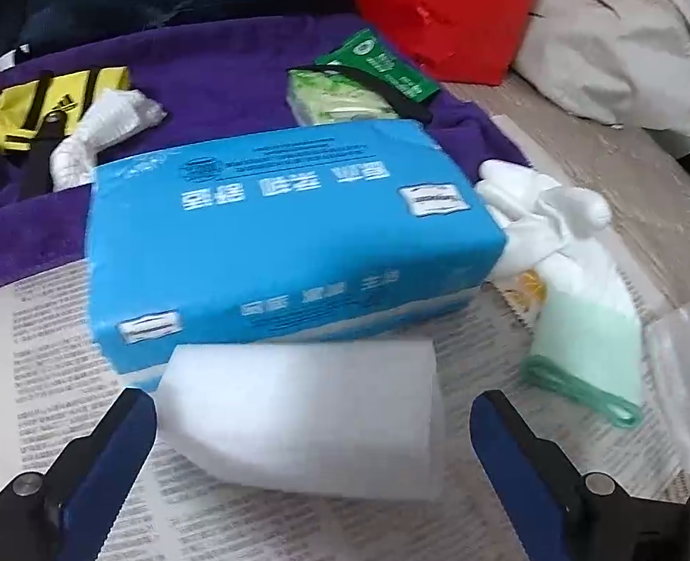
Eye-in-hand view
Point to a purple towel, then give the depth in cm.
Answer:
(208, 84), 30.1 centimeters
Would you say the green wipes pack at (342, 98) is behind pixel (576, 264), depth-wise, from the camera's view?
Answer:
yes
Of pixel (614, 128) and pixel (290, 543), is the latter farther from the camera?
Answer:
no
